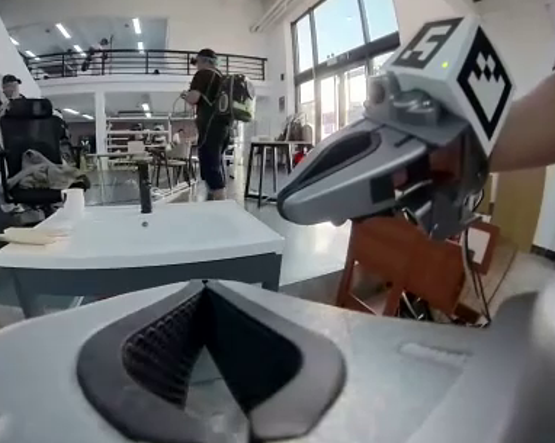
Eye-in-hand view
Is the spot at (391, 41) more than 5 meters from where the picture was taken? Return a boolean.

false

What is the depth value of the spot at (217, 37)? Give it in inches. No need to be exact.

~190 inches

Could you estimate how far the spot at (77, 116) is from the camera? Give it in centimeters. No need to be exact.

~431 centimeters

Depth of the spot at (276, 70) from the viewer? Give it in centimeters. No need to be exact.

~555 centimeters

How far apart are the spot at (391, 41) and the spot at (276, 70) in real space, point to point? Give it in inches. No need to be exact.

~136 inches

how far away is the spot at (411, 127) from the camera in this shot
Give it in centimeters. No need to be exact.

~14 centimeters

